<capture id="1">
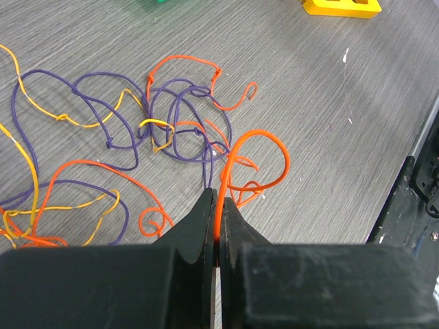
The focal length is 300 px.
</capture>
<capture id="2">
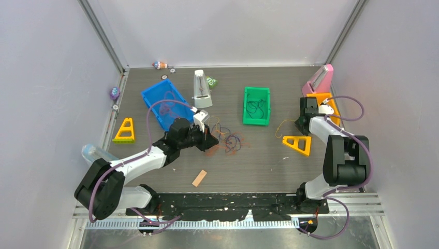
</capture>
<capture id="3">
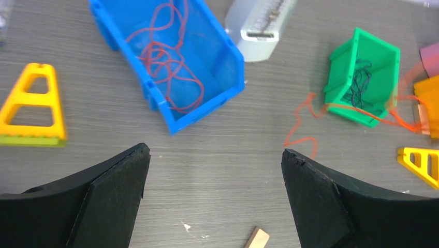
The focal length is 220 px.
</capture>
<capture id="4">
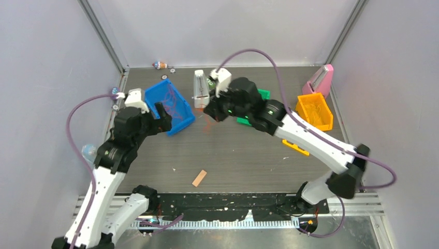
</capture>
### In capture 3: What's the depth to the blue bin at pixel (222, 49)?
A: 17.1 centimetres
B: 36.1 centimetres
B

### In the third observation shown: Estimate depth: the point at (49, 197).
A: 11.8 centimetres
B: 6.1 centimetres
B

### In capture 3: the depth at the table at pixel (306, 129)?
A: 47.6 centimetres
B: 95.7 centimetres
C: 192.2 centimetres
A

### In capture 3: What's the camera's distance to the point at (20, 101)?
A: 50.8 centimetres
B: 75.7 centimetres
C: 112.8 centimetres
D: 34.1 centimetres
D

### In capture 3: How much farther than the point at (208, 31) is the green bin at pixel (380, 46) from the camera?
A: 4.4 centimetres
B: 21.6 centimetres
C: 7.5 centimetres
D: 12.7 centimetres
D

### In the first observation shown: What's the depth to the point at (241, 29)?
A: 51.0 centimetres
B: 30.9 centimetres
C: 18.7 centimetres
B

